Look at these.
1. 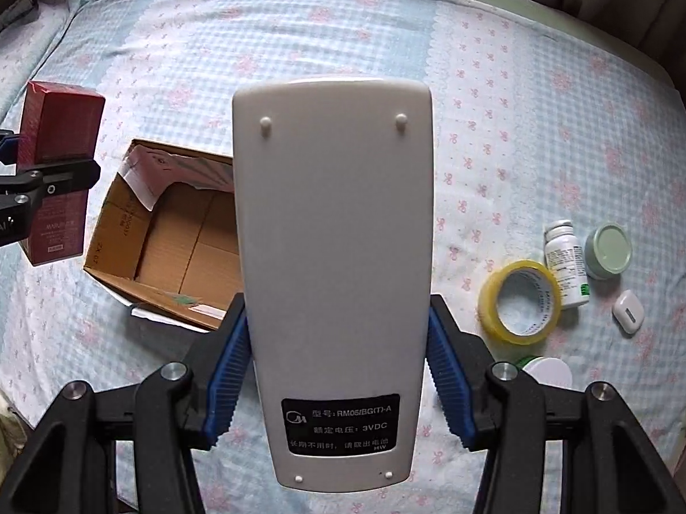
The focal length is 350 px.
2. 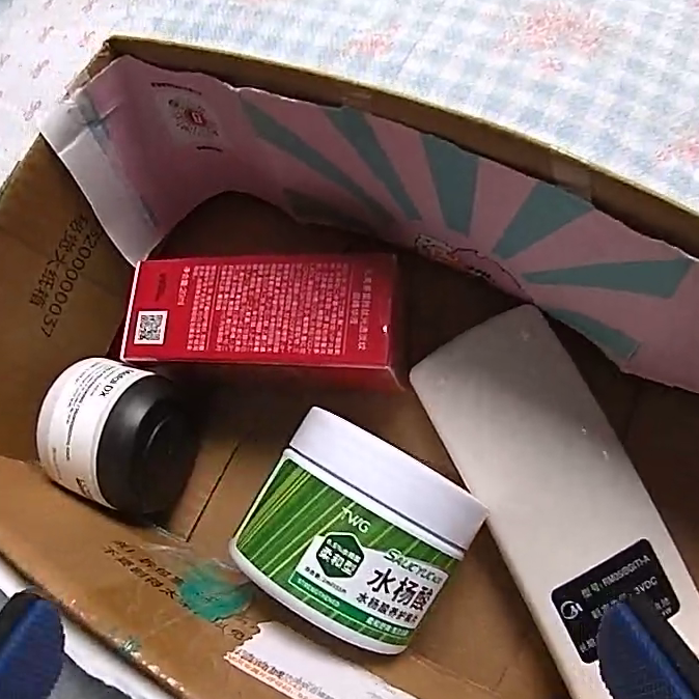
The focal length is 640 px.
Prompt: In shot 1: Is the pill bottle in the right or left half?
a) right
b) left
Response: a

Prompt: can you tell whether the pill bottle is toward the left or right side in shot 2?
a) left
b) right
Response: a

